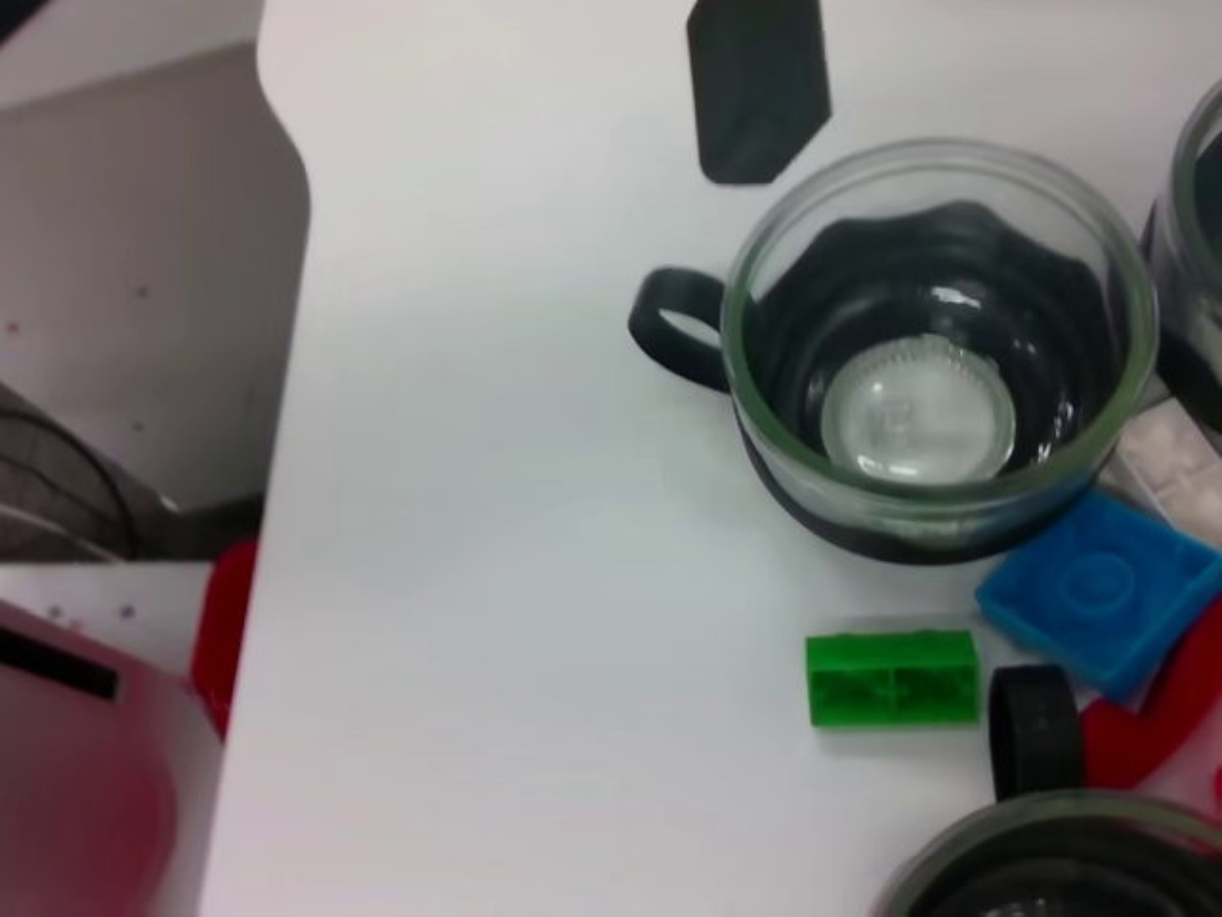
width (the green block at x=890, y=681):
1.8 centimeters
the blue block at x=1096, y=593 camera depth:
22.3 centimeters
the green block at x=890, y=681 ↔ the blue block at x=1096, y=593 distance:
4.3 centimeters
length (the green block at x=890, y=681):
3.2 centimeters
